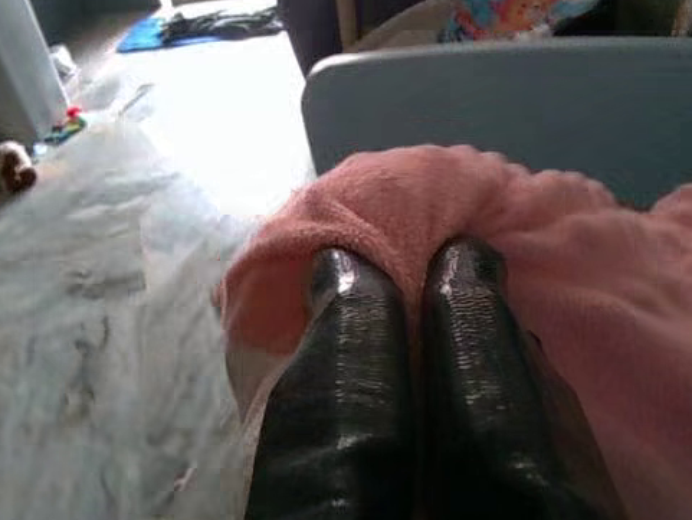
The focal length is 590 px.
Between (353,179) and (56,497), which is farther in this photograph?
(56,497)

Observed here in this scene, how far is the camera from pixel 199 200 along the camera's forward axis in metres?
1.474

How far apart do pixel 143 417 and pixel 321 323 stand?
1.055 m

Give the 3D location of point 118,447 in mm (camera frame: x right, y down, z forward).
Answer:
(-377, 310, 997)

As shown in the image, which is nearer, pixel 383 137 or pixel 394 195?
pixel 394 195

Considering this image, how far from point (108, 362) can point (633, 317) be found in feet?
3.778

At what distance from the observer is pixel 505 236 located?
113 mm

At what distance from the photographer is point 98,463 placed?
0.982 metres

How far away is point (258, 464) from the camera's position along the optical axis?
0.062m

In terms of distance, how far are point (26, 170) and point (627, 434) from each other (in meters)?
1.798

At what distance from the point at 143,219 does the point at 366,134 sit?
3.603 feet

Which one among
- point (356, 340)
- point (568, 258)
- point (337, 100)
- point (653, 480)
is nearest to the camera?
point (356, 340)

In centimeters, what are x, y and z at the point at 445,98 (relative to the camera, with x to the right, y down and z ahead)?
(7.8, -12.6, 45.4)

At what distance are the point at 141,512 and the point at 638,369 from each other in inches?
37.74

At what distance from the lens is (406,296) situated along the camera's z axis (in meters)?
0.086

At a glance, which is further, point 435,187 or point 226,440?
point 226,440

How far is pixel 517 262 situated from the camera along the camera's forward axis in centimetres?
11.1

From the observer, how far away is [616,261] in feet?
0.409

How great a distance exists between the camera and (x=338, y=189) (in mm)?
105

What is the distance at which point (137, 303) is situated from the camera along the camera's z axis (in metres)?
1.235

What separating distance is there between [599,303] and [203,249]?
1278 millimetres

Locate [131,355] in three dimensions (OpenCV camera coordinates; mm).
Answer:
(-407, 180, 1135)

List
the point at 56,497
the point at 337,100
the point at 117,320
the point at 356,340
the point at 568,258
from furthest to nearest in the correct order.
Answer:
the point at 117,320 → the point at 56,497 → the point at 337,100 → the point at 568,258 → the point at 356,340
